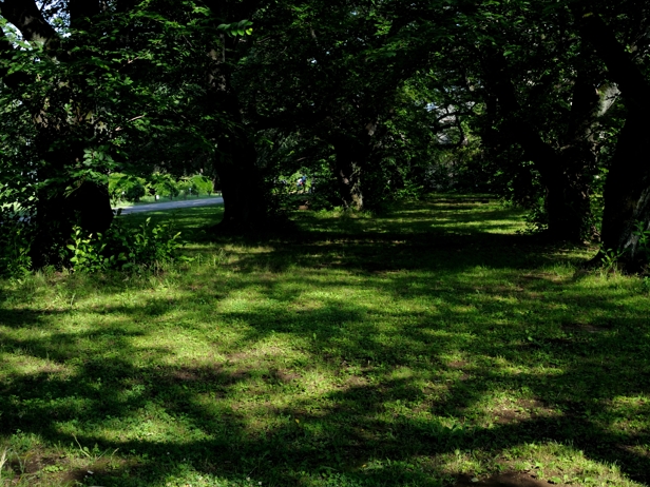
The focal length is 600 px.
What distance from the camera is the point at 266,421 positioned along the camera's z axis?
4.86 metres

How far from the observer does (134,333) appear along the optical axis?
291 inches

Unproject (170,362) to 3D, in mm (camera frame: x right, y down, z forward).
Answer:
(-1608, 1251, 6360)

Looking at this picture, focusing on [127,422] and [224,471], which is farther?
[127,422]

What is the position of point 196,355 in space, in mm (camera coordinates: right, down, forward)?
(-1378, 1225, 6558)

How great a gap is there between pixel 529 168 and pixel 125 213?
775 inches

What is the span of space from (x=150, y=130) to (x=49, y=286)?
2926 mm

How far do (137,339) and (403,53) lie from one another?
6.52 m

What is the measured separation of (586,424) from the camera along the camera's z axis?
454cm

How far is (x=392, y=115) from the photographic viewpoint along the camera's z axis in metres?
22.1

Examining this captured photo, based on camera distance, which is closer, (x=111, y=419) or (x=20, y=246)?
(x=111, y=419)

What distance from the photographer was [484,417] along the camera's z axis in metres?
4.72

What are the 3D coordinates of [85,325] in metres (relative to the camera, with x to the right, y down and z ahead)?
(-3.01, 1.05, 7.79)

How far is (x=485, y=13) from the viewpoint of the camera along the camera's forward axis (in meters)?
9.24

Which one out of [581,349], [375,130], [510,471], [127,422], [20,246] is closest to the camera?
[510,471]

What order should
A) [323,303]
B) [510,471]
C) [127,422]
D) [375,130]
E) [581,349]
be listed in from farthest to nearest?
[375,130], [323,303], [581,349], [127,422], [510,471]

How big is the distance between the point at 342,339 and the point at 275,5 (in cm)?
1008

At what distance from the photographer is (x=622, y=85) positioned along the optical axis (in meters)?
9.42

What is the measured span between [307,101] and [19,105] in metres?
7.42

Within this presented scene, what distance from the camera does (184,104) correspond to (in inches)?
403

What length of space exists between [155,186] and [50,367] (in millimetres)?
3505

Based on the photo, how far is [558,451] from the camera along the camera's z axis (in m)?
4.13

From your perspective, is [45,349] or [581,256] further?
[581,256]
